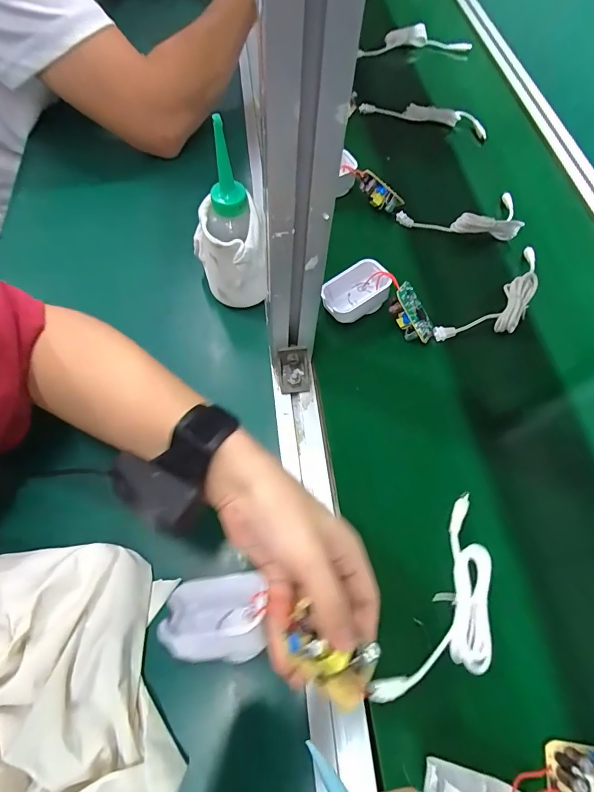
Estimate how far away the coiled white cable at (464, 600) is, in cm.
29.2
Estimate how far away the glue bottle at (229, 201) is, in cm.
36.1
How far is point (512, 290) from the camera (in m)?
0.426
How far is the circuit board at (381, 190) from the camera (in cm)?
49.1
